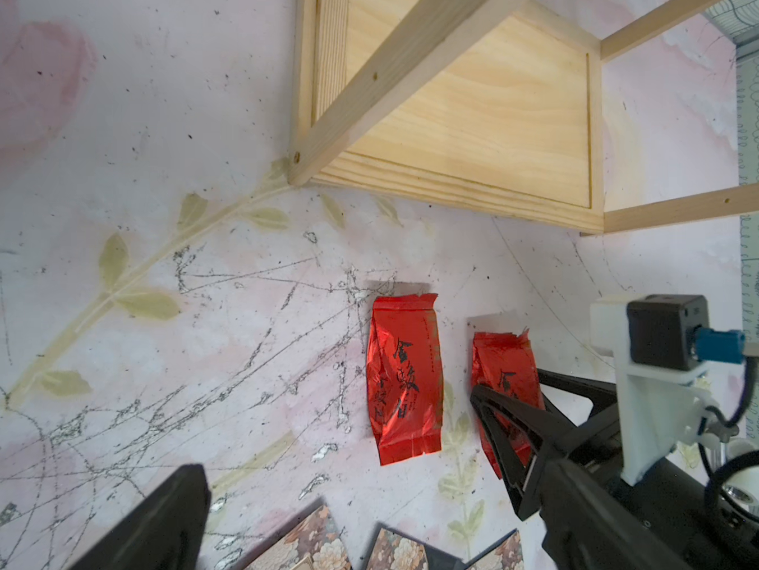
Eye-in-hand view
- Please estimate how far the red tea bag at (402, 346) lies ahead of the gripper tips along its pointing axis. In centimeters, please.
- 14 centimeters
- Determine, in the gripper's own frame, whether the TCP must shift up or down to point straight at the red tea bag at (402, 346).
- Down
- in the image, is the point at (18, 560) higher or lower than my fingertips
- Lower
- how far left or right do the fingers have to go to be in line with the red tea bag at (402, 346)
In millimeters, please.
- Right by 18 millimeters
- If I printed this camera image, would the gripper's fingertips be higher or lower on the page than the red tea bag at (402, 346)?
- Lower
